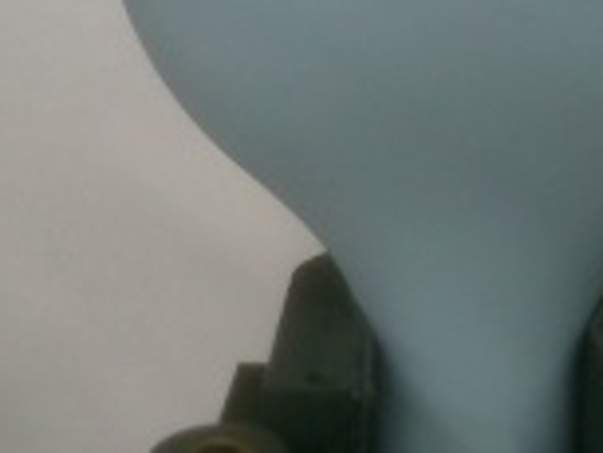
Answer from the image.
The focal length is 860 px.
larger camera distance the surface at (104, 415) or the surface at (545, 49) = the surface at (104, 415)
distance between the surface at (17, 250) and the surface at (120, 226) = 35 millimeters
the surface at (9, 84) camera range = 381 millimeters
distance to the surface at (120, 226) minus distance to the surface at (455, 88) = 243 millimeters
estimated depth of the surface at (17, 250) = 304 millimeters
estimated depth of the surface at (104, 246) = 302 millimeters
